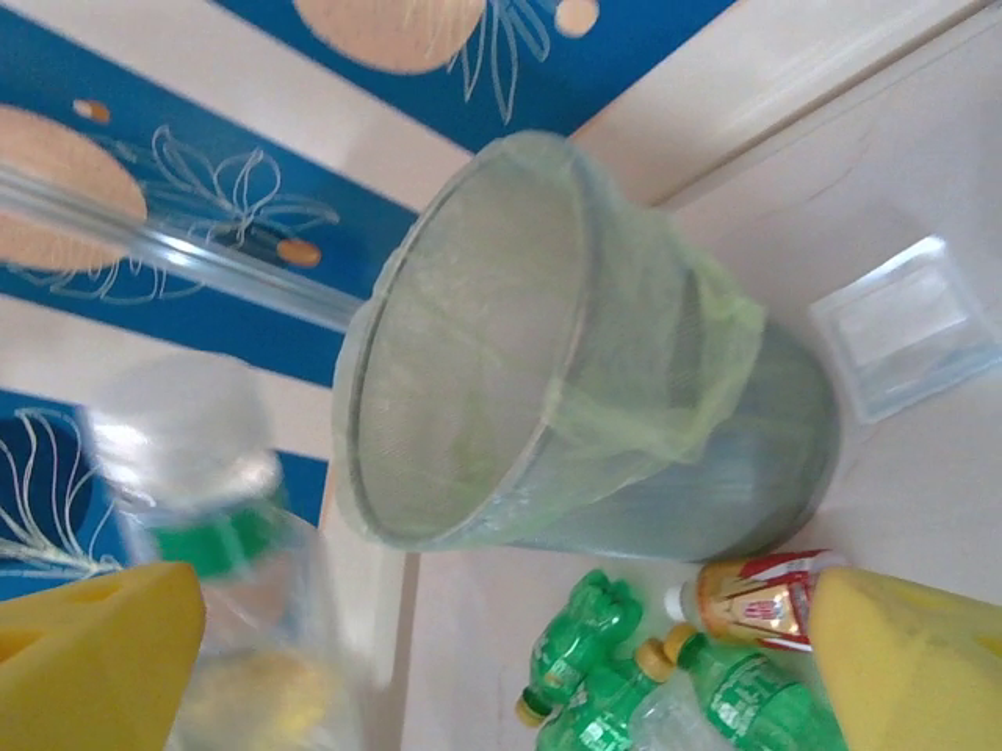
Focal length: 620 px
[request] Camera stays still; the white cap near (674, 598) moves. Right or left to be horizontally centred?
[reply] left
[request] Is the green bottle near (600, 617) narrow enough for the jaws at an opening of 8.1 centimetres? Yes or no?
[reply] yes
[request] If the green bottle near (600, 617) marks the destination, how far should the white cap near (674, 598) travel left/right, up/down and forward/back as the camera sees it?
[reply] 4.9 centimetres to the left, 3.3 centimetres down, 4.7 centimetres forward
